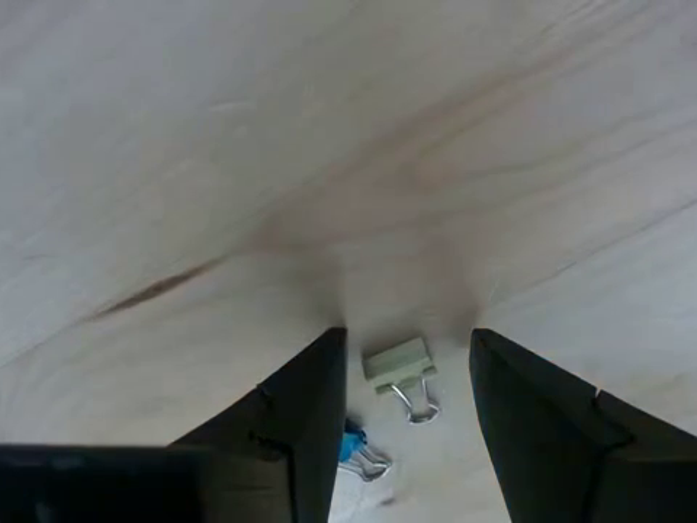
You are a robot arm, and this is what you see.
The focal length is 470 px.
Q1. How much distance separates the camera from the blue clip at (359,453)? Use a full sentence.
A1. The blue clip at (359,453) sits 11.7 cm from the camera.

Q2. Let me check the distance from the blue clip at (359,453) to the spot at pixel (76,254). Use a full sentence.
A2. The real-world distance between the blue clip at (359,453) and the spot at pixel (76,254) is approximately 7.9 cm.

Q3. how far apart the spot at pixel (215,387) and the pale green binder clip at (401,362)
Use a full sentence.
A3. Going straight from the spot at pixel (215,387) to the pale green binder clip at (401,362) covers 4.3 cm.

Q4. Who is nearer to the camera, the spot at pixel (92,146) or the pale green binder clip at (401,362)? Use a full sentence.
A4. Of the pale green binder clip at (401,362) and the spot at pixel (92,146), the one nearer the lens is the spot at pixel (92,146).

